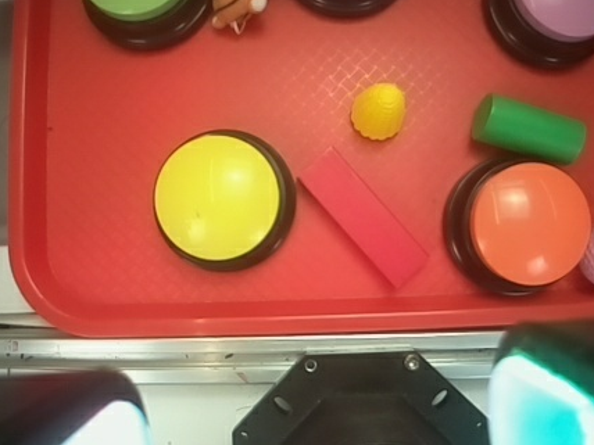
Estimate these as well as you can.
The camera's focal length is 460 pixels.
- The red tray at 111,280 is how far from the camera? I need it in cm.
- 29.4 cm
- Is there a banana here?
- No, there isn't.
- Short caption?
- Colorful buttons and blocks on a tray
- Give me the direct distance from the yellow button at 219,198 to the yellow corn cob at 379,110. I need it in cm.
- 10.6 cm
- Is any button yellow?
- Yes, one is yellow.
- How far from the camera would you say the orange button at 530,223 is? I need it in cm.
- 25.0 cm
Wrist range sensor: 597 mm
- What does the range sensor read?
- The wrist range sensor reads 597 mm.
